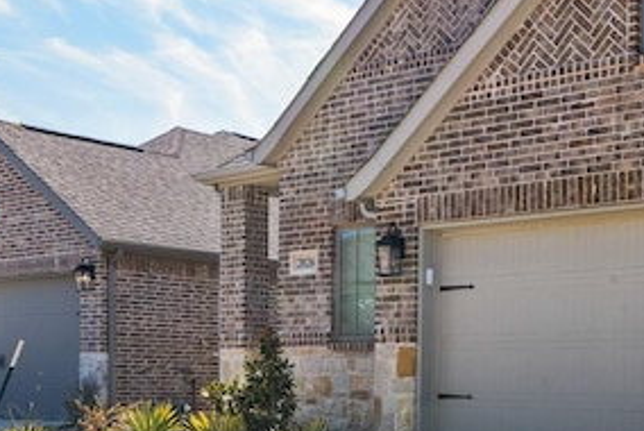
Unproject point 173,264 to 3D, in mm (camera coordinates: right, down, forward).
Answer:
(-2666, 886, 18873)

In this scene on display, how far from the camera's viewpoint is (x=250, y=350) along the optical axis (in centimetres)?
1527

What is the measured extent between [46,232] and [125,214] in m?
1.42

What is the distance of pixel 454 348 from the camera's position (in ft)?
37.5

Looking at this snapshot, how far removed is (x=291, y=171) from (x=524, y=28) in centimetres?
440

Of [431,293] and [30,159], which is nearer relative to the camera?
[431,293]

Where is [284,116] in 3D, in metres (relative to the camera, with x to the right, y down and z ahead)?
(-0.50, -1.33, 14.17)

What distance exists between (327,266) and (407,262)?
202 centimetres

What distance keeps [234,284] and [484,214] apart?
5.55m

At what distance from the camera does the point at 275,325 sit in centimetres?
1398

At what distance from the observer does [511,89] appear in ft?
35.9

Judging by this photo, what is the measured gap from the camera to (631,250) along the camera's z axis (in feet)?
33.0

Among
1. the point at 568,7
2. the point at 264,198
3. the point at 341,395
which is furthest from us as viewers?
the point at 264,198

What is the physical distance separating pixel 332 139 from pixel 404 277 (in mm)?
2887

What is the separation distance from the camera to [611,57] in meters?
10.2

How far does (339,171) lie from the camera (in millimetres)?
13656

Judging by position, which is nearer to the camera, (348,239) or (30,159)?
(348,239)

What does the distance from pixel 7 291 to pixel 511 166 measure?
1198 cm

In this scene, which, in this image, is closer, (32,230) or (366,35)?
(366,35)

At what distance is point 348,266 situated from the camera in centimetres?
1349

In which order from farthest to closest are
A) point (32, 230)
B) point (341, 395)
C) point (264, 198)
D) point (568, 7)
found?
point (32, 230) → point (264, 198) → point (341, 395) → point (568, 7)

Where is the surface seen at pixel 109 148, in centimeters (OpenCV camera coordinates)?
(-443, -139, 2212)

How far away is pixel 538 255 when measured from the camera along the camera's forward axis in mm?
10805
